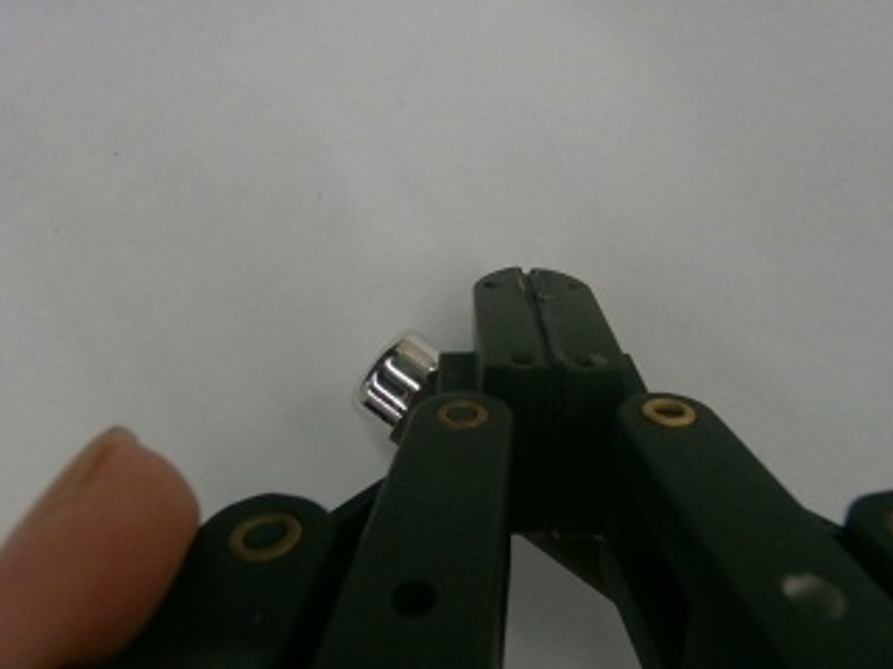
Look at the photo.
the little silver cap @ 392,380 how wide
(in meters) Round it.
0.01
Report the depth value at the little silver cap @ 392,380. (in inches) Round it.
5
